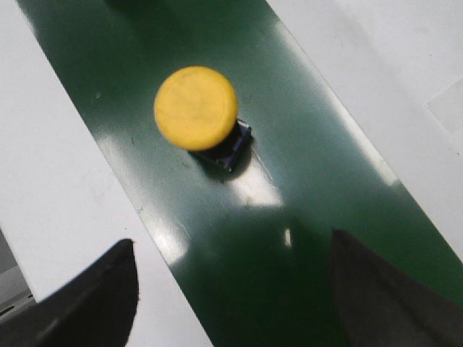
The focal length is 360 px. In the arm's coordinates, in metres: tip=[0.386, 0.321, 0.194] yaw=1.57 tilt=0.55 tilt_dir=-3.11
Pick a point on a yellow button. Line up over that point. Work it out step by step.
Yellow button: at (195, 101)
Where the gripper would land: (241, 249)
Gap right in the picture ≈ -0.017 m
Gap up in the picture ≈ 0.066 m
Picture right, in the arm's axes = (cos(yaw), sin(yaw)) = (cos(1.57), sin(1.57)) = (0.001, 1.000)
Picture up, in the arm's axes = (-sin(yaw), cos(yaw)) = (-1.000, 0.001)
Move = gap right × picture right + gap up × picture up = -0.017 × (0.001, 1.000) + 0.066 × (-1.000, 0.001) = (-0.066, -0.017) m
New position = tip + move = (0.386, 0.321) + (-0.066, -0.017) = (0.320, 0.304) m
Distance to move = √((-0.066)² + (-0.017)²) = 0.068 m
Lined up to begin with (within 0.02 m)? 0.068 ≥ 0.02, so no
